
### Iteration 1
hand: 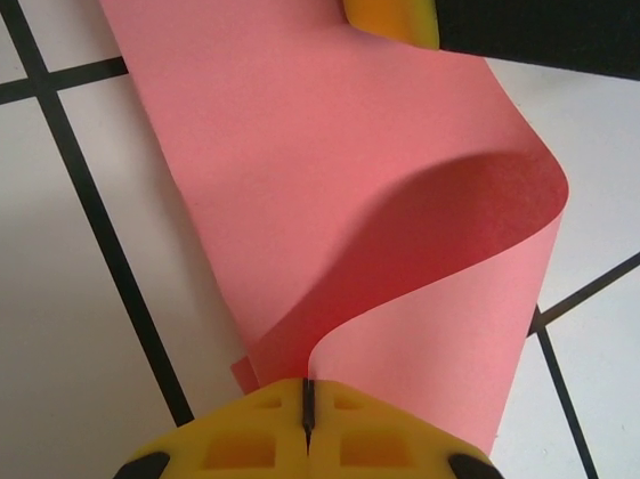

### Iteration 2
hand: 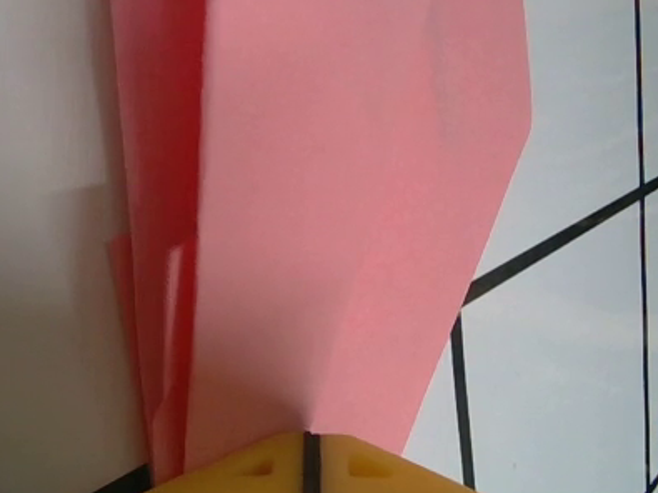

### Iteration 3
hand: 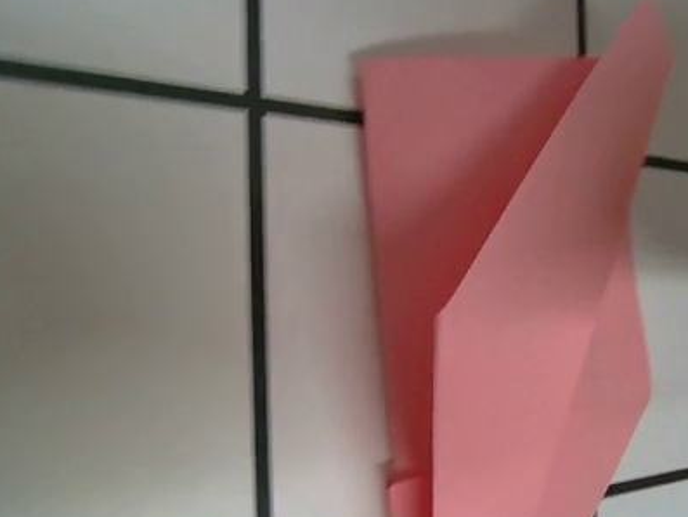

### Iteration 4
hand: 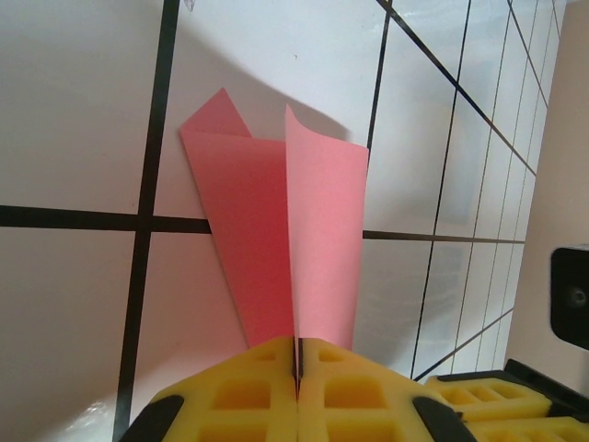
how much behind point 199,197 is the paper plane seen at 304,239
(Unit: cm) Seen from the camera, the paper plane seen at 304,239 lies further off than point 199,197 by about 3.4 cm.
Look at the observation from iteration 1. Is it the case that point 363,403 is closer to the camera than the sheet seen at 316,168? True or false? True.
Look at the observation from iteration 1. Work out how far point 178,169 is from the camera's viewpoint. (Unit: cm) The distance from the camera to point 178,169 comes out to 9.7 cm.
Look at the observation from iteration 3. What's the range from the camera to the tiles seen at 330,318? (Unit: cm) The distance from the camera to the tiles seen at 330,318 comes out to 15.8 cm.
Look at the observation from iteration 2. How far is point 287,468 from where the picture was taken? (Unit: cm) Point 287,468 appears at a camera distance of 8.0 cm.
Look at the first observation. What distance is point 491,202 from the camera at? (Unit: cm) Measured from the camera, point 491,202 is 12.5 cm away.
